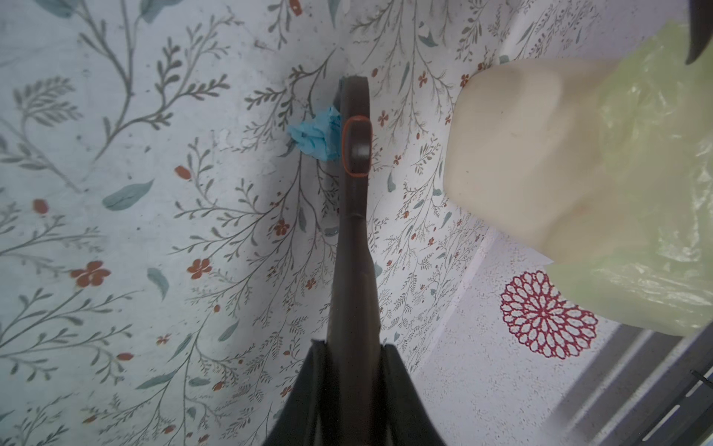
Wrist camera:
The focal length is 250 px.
How far back from the lens is the spot at (494, 329)? (in centimetres) Number only. 61.8
i need the depth for the spot at (343, 431)
(in centimetres) Number only. 6.5
Now find how far the spot at (392, 238) is from the spot at (318, 300). (in centimetres) Number only. 13.1
Which sits closer to the camera, the spot at (287, 262) or the spot at (80, 280), in this frame? spot at (80, 280)
